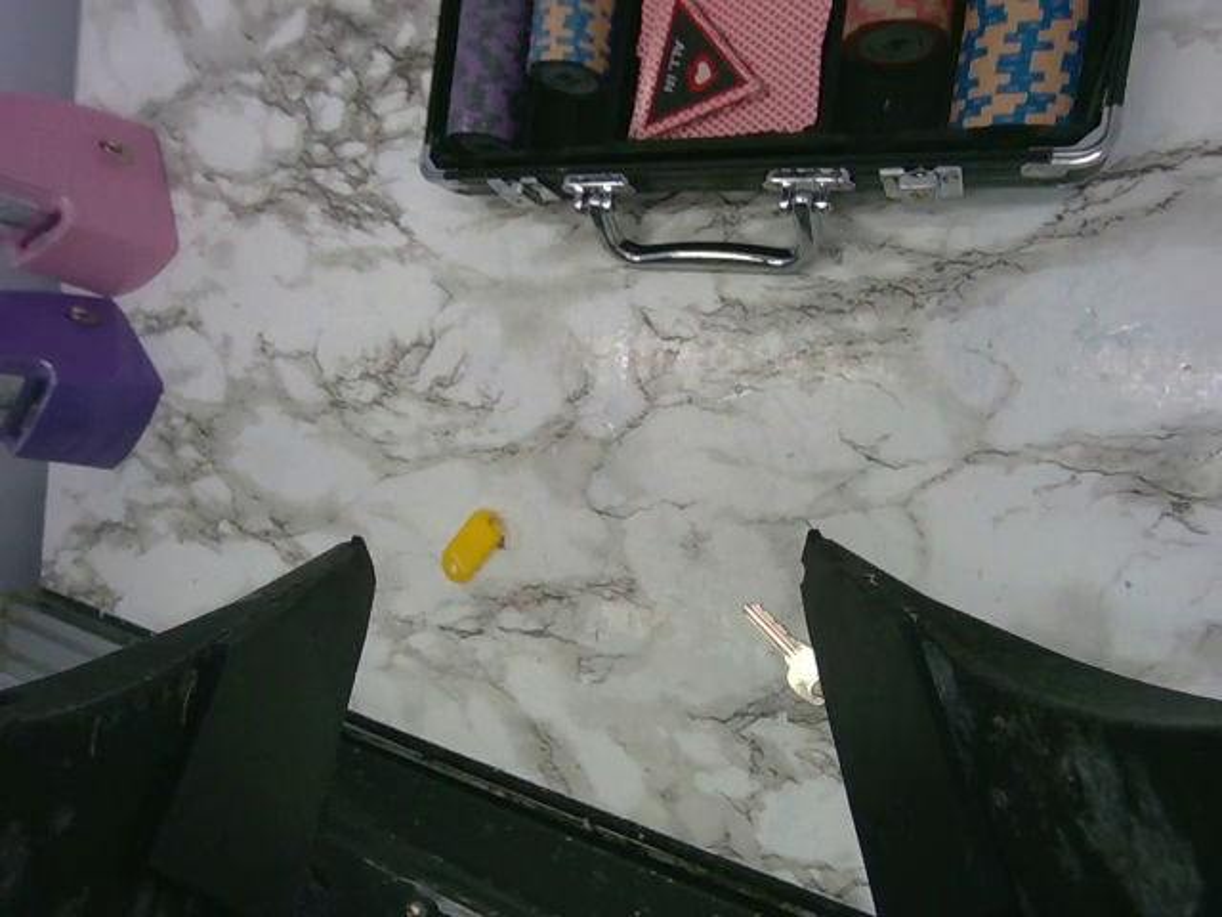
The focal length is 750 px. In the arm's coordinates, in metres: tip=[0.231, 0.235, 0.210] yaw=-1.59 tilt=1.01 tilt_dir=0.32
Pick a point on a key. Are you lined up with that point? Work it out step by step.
Key: at (799, 669)
Spot straight below the gripper: (817, 526)
Gap right in the image ~ -0.010 m
Gap up in the image ~ -0.062 m
Image right, in the arm's axes = (cos(yaw), sin(yaw)) = (cos(-1.59), sin(-1.59)) = (-0.019, -1.000)
Image up, in the arm's axes = (-sin(yaw), cos(yaw)) = (1.000, -0.019)
Move = gap right * image right + gap up * image up = -0.010 * (-0.019, -1.000) + (-0.062) * (1.000, -0.019) = (-0.062, 0.011) m
New position = tip + move = (0.231, 0.235) + (-0.062, 0.011) = (0.169, 0.246) m
Length of the move = sqrt((-0.062)**2 + 0.011**2) = 0.063 m
Lined up (within 0.02 m)? 0.063 >= 0.02, so no
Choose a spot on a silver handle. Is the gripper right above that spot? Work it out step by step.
Silver handle: at (804, 190)
Spot straight below the gripper: (817, 526)
Gap right in the image ~ 0.008 m
Gap up in the image ~ 0.133 m
Image right, in the arm's axes = (cos(yaw), sin(yaw)) = (cos(-1.59), sin(-1.59)) = (-0.019, -1.000)
Image up, in the arm's axes = (-sin(yaw), cos(yaw)) = (1.000, -0.019)
Move = gap right * image right + gap up * image up = 0.008 * (-0.019, -1.000) + 0.133 * (1.000, -0.019) = (0.133, -0.011) m
New position = tip + move = (0.231, 0.235) + (0.133, -0.011) = (0.364, 0.224) m
Length of the move = sqrt(0.133**2 + (-0.011)**2) = 0.133 m
Lined up (within 0.02 m)? 0.133 >= 0.02, so no
